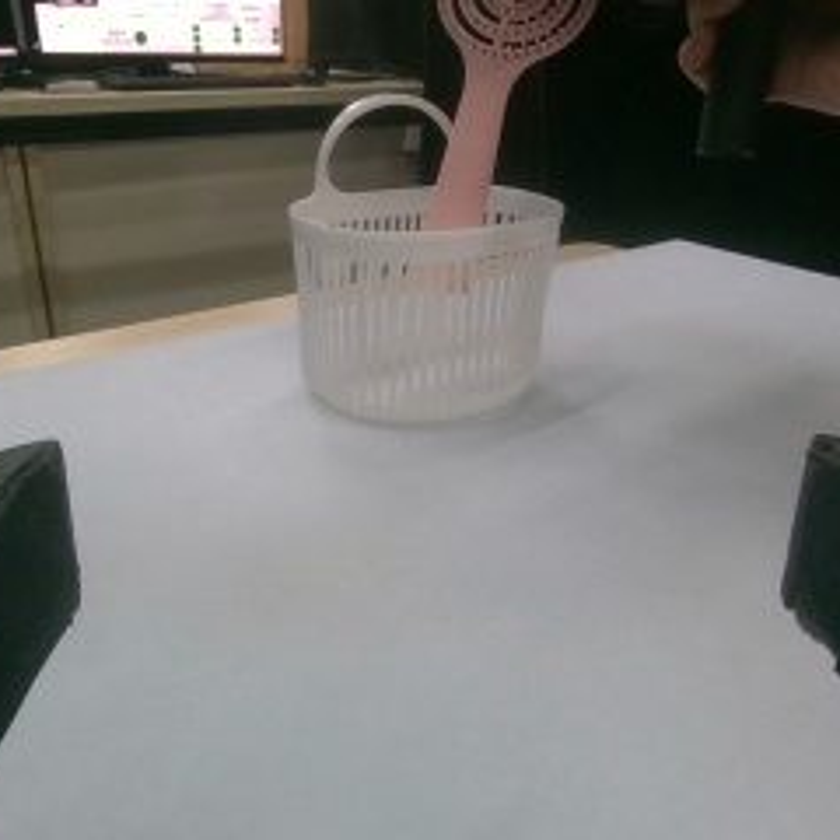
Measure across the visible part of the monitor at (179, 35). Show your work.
Physical size ~ 58.6 cm
Opposite edges: (26, 35), (281, 35)
Size in pixels = 281 - 26 = 255 px
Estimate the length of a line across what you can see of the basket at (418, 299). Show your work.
Physical size ~ 12.1 cm
Opposite edges: (296, 242), (548, 283)
Size in pixels = sqrt((548 - 296)**2 + (283 - 242)**2) = 255 px
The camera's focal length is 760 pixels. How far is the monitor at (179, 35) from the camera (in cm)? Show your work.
Depth = focal length * physical size / size in pixels = 760 * 58.6 / 255 = 174.7 cm
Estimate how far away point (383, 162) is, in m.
1.719
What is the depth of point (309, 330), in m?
0.364
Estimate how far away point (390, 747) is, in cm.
19.8
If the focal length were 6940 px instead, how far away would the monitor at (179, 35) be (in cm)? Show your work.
Depth = focal length * physical size / size in pixels = 6940 * 58.6 / 255 = 1594.8 cm
